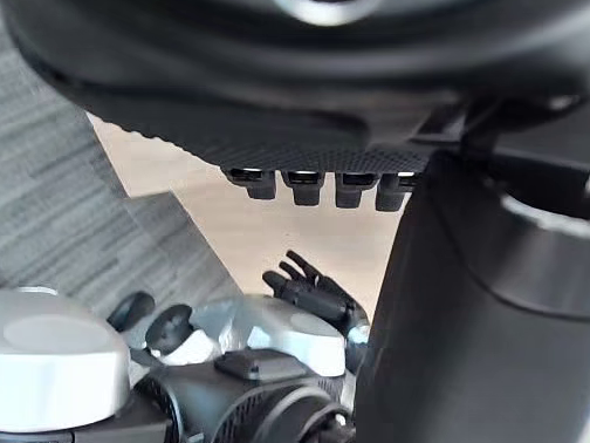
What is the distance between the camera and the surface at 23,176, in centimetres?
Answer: 71.7 cm
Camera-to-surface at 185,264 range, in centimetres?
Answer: 93.5 cm
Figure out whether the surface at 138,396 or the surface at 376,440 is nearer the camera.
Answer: the surface at 376,440
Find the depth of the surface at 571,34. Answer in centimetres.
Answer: 3.7 cm
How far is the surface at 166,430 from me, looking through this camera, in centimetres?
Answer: 16.1 cm
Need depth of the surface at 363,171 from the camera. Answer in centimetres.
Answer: 8.3 cm
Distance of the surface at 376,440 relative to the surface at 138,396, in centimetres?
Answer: 15.2 cm
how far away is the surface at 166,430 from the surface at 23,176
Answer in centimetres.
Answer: 73.6 cm
